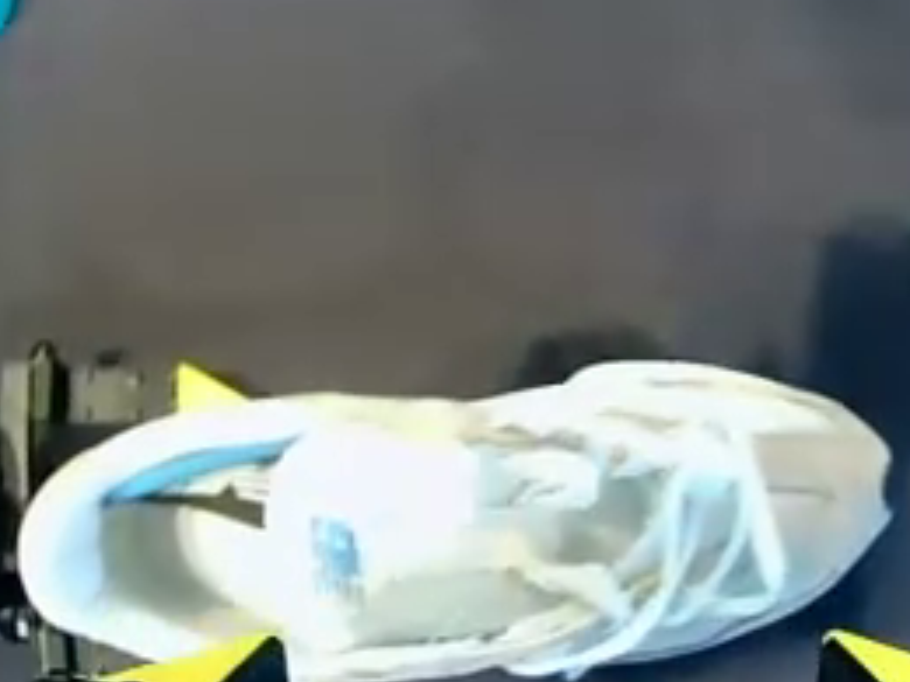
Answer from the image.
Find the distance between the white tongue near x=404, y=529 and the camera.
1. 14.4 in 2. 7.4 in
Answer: 2. 7.4 in
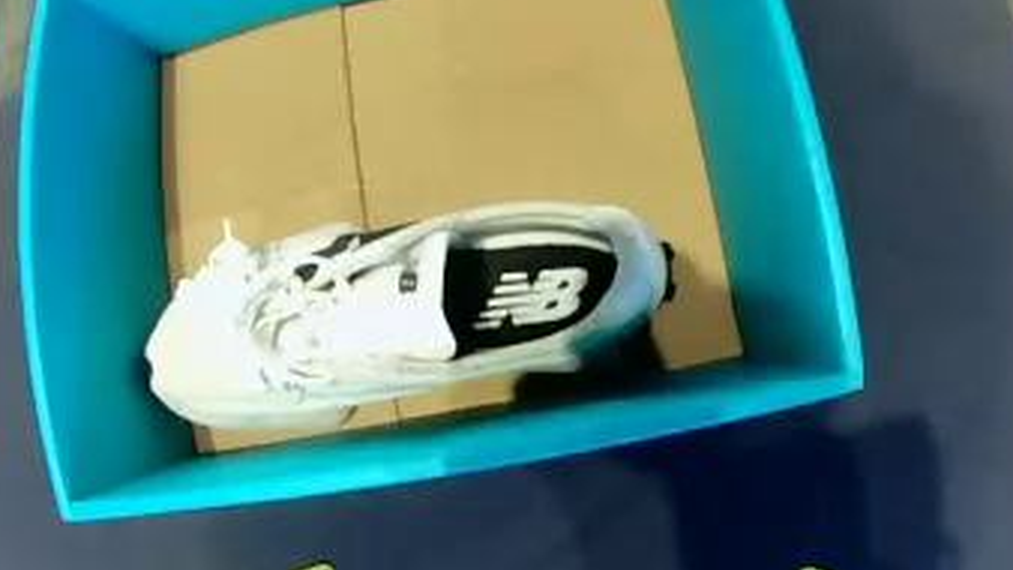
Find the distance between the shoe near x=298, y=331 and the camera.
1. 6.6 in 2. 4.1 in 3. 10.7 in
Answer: 3. 10.7 in
